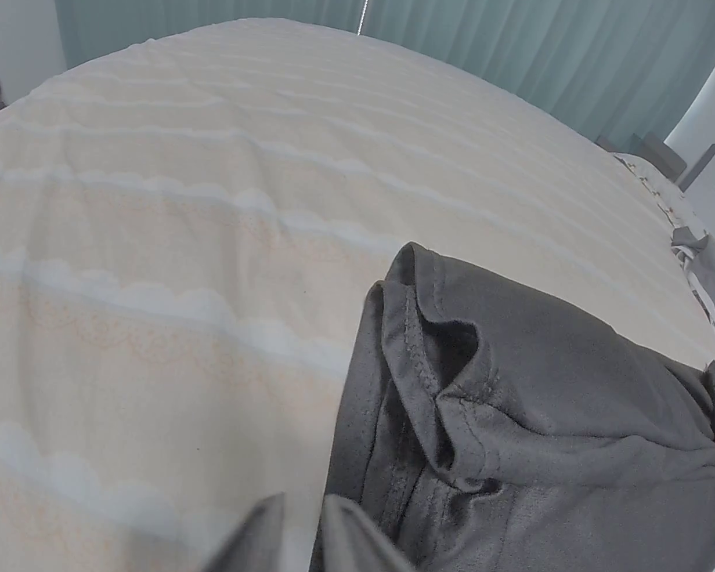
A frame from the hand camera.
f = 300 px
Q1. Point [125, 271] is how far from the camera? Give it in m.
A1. About 0.114 metres from the camera.

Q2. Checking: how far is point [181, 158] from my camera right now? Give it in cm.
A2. 18.1 centimetres.

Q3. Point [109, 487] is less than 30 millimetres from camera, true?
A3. no

